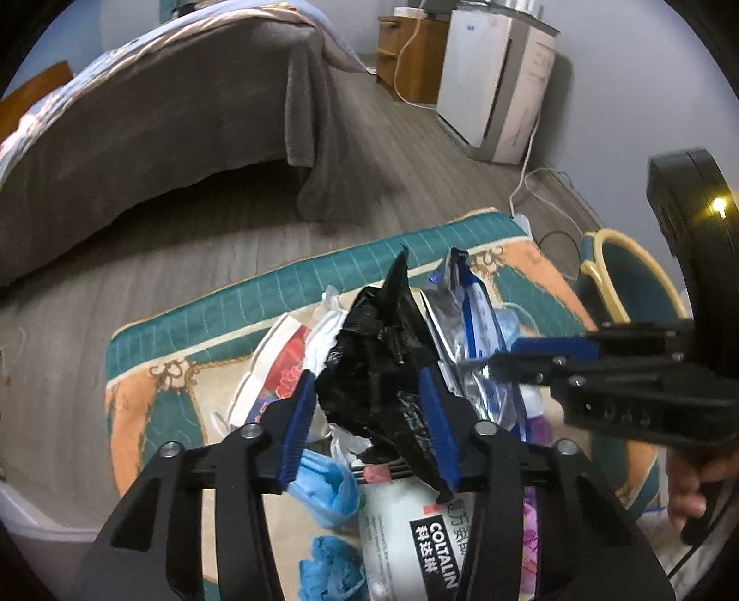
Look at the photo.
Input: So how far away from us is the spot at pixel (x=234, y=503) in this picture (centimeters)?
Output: About 4.6 cm
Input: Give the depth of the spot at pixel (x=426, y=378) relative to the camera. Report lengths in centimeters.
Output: About 10.7 cm
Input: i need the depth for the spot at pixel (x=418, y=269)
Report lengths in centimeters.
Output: About 27.5 cm
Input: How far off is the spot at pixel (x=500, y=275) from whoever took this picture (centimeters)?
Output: About 27.9 cm
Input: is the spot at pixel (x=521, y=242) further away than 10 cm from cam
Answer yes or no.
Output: Yes
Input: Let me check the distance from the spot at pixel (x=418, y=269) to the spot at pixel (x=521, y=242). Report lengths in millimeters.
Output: About 147 mm
